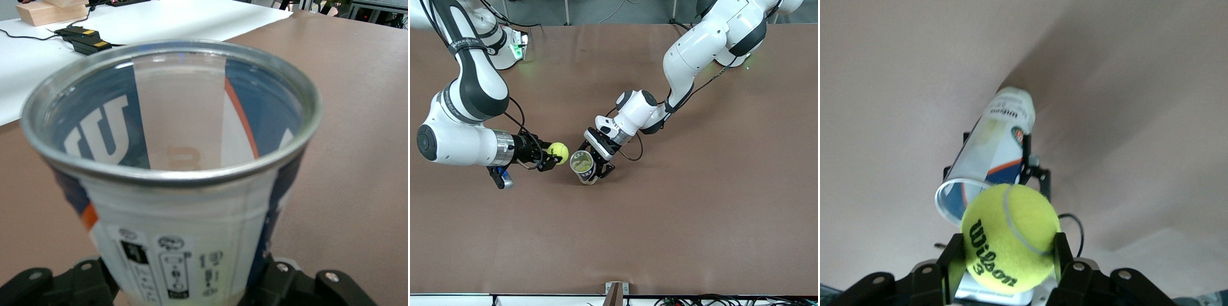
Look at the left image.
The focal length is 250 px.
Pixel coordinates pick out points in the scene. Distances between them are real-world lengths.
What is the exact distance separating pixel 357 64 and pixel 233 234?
0.705 meters

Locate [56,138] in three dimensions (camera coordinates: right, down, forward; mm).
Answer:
(-60, -7, 99)

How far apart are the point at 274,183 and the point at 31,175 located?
1.127 ft

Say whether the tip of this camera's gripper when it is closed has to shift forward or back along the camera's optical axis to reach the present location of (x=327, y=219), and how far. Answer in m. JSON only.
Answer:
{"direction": "forward", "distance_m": 0.115}

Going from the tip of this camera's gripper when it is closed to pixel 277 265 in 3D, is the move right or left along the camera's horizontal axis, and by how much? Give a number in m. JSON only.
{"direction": "right", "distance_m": 0.043}

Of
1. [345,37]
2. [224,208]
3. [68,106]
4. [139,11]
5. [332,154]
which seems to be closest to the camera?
[224,208]

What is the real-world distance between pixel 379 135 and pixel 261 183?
16.77 inches

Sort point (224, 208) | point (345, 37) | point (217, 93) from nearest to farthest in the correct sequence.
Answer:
point (224, 208), point (217, 93), point (345, 37)

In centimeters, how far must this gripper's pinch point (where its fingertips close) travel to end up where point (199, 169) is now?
5.4

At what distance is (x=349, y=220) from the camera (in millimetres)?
278

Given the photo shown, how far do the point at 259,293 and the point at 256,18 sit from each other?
104.9 centimetres

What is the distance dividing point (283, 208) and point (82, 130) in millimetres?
237

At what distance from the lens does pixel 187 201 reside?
0.219 feet

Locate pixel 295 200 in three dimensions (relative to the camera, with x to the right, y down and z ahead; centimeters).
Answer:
(10.8, 5.4, 29.9)

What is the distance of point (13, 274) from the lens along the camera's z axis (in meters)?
0.225

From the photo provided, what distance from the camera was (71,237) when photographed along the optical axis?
253mm

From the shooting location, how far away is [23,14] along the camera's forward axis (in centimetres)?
81.5

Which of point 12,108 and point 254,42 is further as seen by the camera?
point 254,42

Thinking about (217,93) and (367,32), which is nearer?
(217,93)

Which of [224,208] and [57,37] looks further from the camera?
[57,37]

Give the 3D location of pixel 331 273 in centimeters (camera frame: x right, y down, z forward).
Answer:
(5.4, 5.0, 10.5)

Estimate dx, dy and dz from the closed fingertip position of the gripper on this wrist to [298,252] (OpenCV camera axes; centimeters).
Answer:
(10.4, 3.6, 8.5)

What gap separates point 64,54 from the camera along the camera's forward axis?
0.633 metres

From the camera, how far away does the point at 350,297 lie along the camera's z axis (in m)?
0.090

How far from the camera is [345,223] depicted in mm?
275

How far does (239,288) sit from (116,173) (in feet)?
0.257

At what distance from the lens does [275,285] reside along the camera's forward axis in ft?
0.313
